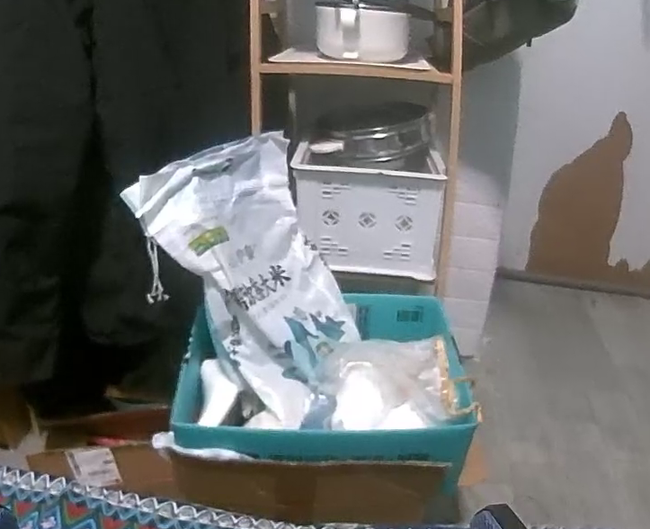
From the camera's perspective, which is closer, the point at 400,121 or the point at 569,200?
the point at 400,121

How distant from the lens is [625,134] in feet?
4.793

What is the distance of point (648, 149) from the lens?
4.815ft

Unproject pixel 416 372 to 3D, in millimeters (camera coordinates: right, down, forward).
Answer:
(103, 116, 602)

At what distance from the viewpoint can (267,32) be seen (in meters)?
0.883

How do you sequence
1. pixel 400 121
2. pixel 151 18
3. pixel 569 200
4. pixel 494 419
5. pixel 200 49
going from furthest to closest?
pixel 569 200 > pixel 494 419 > pixel 400 121 > pixel 200 49 > pixel 151 18

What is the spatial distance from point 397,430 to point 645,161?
4.549 ft

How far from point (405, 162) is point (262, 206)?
281mm

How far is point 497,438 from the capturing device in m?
1.071

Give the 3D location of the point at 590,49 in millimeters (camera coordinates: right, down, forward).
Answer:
(760, -627, 1369)

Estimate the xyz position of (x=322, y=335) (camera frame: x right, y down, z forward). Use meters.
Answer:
(-0.003, 0.088, 0.697)

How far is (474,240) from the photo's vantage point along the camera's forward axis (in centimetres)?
115.7

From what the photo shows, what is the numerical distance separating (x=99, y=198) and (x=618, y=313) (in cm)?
150.2

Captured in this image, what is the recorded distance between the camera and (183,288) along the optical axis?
2.177ft

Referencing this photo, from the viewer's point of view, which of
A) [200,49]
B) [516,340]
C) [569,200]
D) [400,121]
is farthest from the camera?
[569,200]

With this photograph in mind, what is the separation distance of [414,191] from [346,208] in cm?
10.0

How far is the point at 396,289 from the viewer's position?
847 millimetres

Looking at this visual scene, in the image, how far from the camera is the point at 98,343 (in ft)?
2.496

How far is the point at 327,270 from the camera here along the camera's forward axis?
0.759 m

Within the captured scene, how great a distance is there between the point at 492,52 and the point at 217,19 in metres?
0.428

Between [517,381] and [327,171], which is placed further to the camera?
[517,381]

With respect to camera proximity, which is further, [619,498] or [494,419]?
[494,419]

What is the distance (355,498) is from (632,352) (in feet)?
3.671
